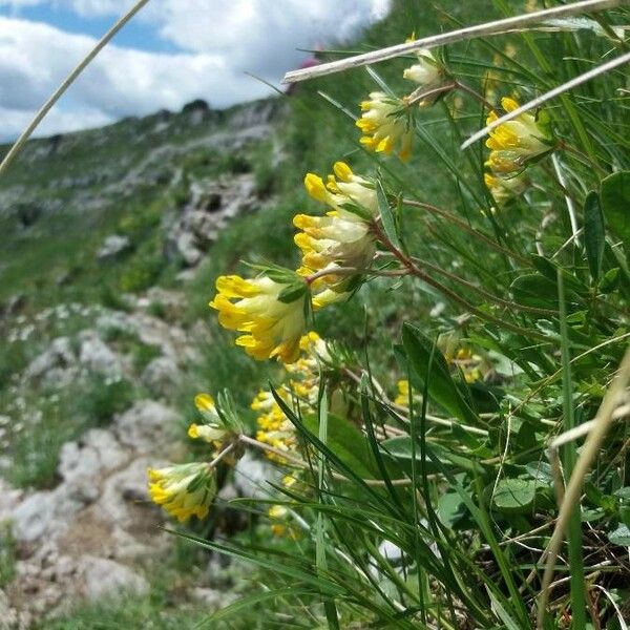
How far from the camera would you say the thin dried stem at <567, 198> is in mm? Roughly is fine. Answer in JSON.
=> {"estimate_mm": 485}
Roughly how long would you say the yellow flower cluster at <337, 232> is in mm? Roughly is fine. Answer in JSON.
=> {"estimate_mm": 45}
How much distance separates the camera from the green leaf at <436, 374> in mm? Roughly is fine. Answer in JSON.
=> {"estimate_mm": 451}
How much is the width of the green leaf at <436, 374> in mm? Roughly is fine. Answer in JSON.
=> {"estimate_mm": 11}
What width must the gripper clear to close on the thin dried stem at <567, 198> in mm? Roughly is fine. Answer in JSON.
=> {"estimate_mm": 2}
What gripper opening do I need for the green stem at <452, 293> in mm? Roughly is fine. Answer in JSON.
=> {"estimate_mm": 2}
